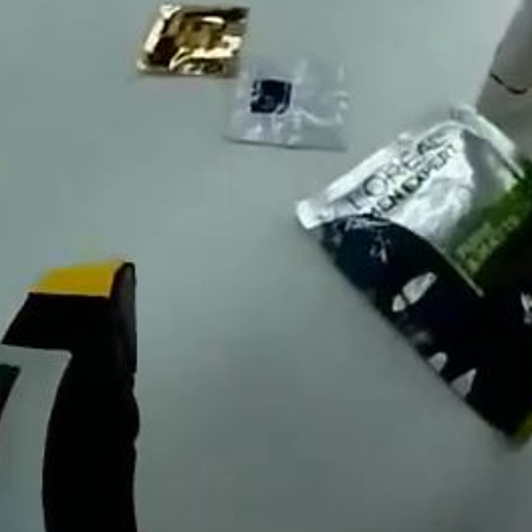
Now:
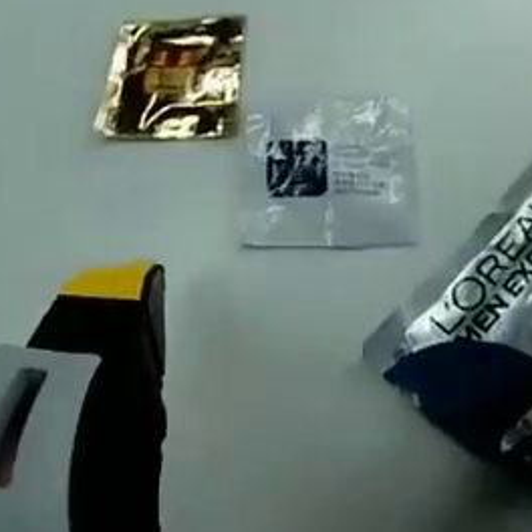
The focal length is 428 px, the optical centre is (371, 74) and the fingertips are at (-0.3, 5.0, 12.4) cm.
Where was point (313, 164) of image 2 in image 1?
[282, 96]
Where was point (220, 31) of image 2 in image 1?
[231, 15]
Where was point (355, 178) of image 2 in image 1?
[309, 107]
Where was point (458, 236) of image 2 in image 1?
[373, 149]
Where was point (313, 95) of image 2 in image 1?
[292, 57]
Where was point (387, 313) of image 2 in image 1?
[318, 190]
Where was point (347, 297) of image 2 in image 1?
[292, 177]
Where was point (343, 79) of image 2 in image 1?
[317, 50]
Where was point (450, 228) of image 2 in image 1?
[369, 144]
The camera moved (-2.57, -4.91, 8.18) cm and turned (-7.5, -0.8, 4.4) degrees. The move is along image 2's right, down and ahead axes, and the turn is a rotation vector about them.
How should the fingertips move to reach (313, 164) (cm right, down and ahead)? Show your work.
In image 1: (282, 96)
Lens distortion: small
With the camera's turn undone = (282, 96) rotated by (7.5, 0.8, -4.4) degrees = (288, 46)
Disparity in y = 46 - 164 = -118 px
Pixels from centre = 46 - 74 = -28 px
Depth = (focal length × move down - pixels from centre × move ahead) / disparity = (428 × (-4.91) - (-28) × 8.18) / (-118) = (-2101.48 - (-229.04)) / (-118) = -1872.44 / (-118) = 15.9 cm
Right of the camera = (x - centre x) × depth / focal length = (313 - 371) × 15.9 / 428 = -2.2 cm
Down from the camera = (y - centre y) × depth / focal length = (164 - 74) × 15.9 / 428 = 3.3 cm
Offset = (right, down, depth) - fingertips = (-2.2, 3.3, 15.9) - (-0.3, 5.0, 12.4) = (-1.9, -1.7, 3.5) cm
Between the fingers? no
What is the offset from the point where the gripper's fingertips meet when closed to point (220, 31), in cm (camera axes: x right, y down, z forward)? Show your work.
In image 1: (231, 15)
Lens distortion: small
With the camera's turn undone = (231, 15) rotated by (7.5, 0.8, -4.4) degrees = (228, -32)
Disparity in y = -32 - 31 = -63 px
Pixels from centre = -32 - 74 = -106 px
Depth = (focal length × move down - pixels from centre × move ahead) / disparity = (428 × (-4.91) - (-106) × 8.18) / (-63) = (-2101.48 - (-867.08)) / (-63) = -1234.4 / (-63) = 19.6 cm
Right of the camera ≈ -7.2 cm
Down from the camera ≈ -2.1 cm
Offset = (right, down, depth) - fingertips = (-7.2, -2.1, 19.6) - (-0.3, 5.0, 12.4) = (-6.9, -7.1, 7.2) cm
Between the fingers? no
